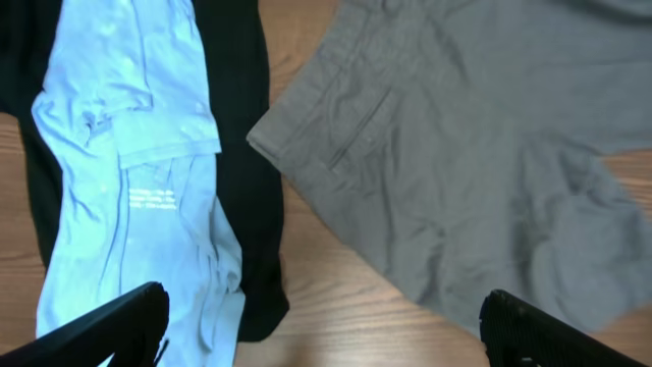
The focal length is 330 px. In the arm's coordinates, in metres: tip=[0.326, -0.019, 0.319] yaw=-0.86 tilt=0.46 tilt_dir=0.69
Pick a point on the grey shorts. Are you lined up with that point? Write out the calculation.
Grey shorts: at (438, 130)
Going straight down, the gripper lands at: (324, 212)
Error right in the picture ≈ 0.144 m
Error up in the picture ≈ 0.103 m
Picture right, in the arm's axes = (cos(yaw), sin(yaw)) = (cos(-0.86), sin(-0.86)) = (0.652, -0.758)
Picture up, in the arm's axes = (-sin(yaw), cos(yaw)) = (0.758, 0.652)
Move = error right × picture right + error up × picture up = 0.144 × (0.652, -0.758) + 0.103 × (0.758, 0.652) = (0.172, -0.042) m
Goal = tip + move = (0.326, -0.019) + (0.172, -0.042) = (0.498, -0.061) m
Distance to move = √(0.172² + (-0.042)²) = 0.177 m
Lined up (within 0.02 m)? 0.177 ≥ 0.02, so no
